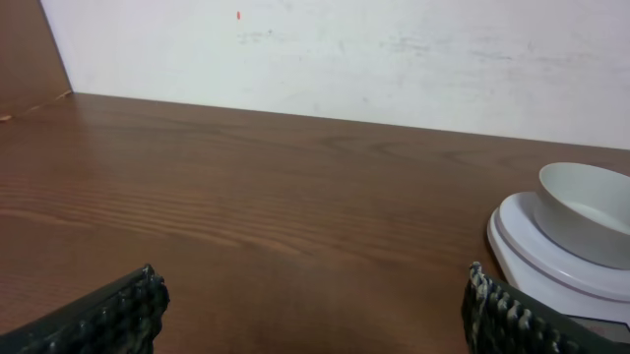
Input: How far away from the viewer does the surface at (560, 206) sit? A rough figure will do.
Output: 10 inches
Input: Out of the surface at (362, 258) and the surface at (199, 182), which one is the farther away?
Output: the surface at (199, 182)
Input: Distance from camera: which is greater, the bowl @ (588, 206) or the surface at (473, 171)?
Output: the surface at (473, 171)
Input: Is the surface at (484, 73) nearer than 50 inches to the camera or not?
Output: yes
